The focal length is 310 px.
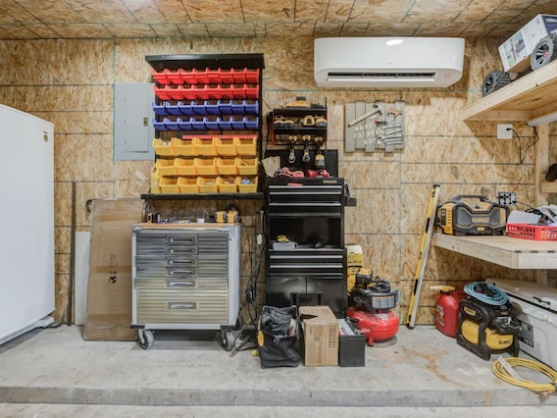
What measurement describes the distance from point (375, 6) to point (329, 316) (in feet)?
8.48

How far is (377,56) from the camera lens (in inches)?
112

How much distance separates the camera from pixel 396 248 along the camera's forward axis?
3186 millimetres

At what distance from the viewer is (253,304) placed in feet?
10.4

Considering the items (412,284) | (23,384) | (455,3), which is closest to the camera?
(23,384)

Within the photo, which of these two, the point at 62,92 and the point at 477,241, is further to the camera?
the point at 62,92

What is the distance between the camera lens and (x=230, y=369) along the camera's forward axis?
231 centimetres

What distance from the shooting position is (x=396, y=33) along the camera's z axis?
120 inches

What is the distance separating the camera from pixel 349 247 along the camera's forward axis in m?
2.98

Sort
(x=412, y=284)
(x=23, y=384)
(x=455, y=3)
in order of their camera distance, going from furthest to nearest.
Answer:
(x=412, y=284) → (x=455, y=3) → (x=23, y=384)

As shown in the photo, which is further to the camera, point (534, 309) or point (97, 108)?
point (97, 108)

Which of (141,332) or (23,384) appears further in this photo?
(141,332)

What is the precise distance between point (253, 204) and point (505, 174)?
8.49ft

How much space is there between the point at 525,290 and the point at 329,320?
1691 millimetres

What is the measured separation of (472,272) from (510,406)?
1387mm

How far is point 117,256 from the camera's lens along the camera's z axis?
285cm

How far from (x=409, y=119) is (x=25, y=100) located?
13.0 feet

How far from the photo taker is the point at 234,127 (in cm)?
298

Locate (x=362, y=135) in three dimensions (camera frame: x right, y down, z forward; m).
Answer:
(0.84, -0.74, 3.13)

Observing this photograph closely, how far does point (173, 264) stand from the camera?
2.58 meters

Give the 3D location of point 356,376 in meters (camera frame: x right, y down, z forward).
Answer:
(0.55, 1.19, 2.21)

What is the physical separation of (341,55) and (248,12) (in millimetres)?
904

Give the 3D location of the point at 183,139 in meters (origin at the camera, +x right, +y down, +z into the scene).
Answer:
(-0.92, -0.67, 3.00)
